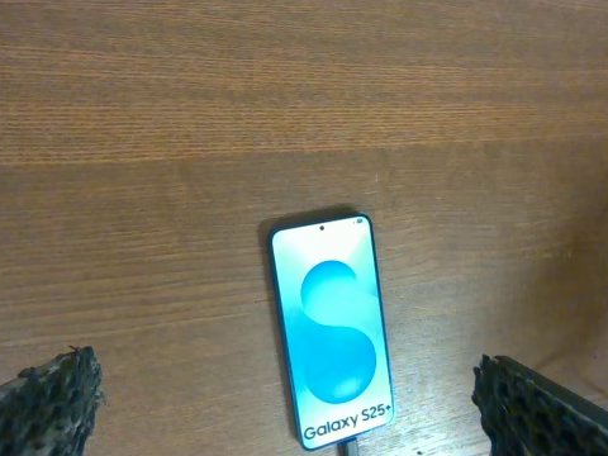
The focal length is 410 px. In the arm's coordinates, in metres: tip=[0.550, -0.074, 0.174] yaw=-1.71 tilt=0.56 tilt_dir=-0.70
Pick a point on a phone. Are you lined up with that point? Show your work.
Phone: at (323, 251)
Where the gripper would land: (203, 281)
Error right in the image ≈ 0.080 m
Error up in the image ≈ 0.020 m
Image right, in the arm's axes = (cos(yaw), sin(yaw)) = (cos(-1.71), sin(-1.71)) = (-0.139, -0.990)
Image up, in the arm's axes = (-sin(yaw), cos(yaw)) = (0.990, -0.139)
Move = error right · image right + error up · image up = 0.080 · (-0.139, -0.990) + 0.020 · (0.990, -0.139) = (0.009, -0.082) m
Goal = tip + move = (0.550, -0.074) + (0.009, -0.082) = (0.559, -0.156) m
Length of the move = √(0.009² + (-0.082)²) = 0.082 m
Lined up (within 0.02 m)? 0.082 ≥ 0.02, so no
